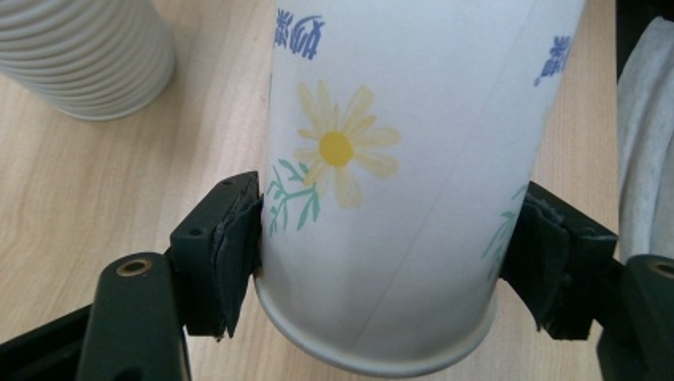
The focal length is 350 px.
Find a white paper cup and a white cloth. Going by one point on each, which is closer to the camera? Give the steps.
White paper cup: at (415, 83), depth ~ 5.7 cm
White cloth: at (647, 78), depth ~ 21.7 cm
Depths: 5.7 < 21.7
Closer: white paper cup
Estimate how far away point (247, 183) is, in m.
0.09
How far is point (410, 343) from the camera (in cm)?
7.7
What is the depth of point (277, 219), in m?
0.08
